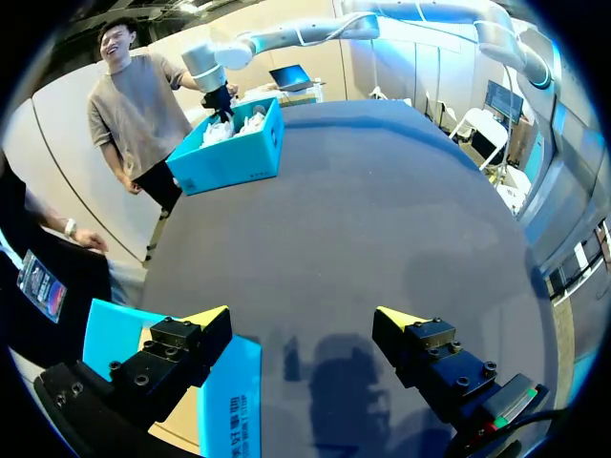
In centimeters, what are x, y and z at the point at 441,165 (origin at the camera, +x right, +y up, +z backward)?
(40.0, 19.8, -46.2)

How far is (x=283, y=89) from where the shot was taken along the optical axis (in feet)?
4.855

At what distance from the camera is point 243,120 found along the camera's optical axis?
694 mm

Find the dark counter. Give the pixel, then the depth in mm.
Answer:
(363, 219), 389 mm

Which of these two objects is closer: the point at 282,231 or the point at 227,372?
the point at 227,372

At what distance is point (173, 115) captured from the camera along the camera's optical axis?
0.685 metres

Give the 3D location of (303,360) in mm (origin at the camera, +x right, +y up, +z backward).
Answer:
(-1, -183, -252)

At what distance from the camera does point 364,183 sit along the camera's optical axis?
454 millimetres

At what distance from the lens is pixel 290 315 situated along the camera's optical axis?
299 mm

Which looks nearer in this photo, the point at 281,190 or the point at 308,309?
the point at 308,309

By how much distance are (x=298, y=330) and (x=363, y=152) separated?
498mm

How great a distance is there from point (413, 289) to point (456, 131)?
1558mm

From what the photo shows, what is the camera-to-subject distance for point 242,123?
27.63 inches

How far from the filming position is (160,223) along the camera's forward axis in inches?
66.10

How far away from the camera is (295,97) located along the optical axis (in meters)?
1.533

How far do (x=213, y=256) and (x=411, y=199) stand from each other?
449 mm

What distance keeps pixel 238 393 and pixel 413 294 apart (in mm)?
291

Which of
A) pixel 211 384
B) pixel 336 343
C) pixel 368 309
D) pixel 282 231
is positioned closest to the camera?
pixel 211 384
